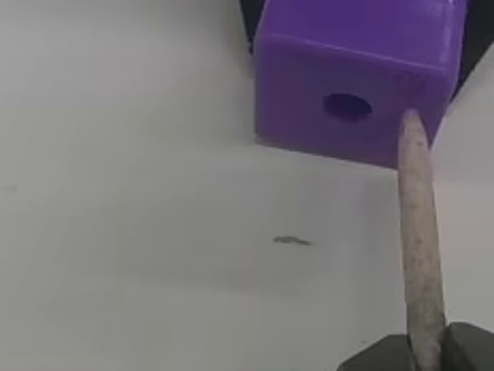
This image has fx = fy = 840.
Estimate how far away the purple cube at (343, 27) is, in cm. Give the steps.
True size: about 2.8 cm
Edge pixels: (265, 11), (459, 53)
Apparent size = sqrt((459 - 265)^2 + (53 - 11)^2) = 198 px
Depth = focal length * true size / apparent size = 840 * 2.8 / 198 = 11.9 cm
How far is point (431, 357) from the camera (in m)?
0.102
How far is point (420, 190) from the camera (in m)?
0.119
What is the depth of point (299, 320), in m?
0.130
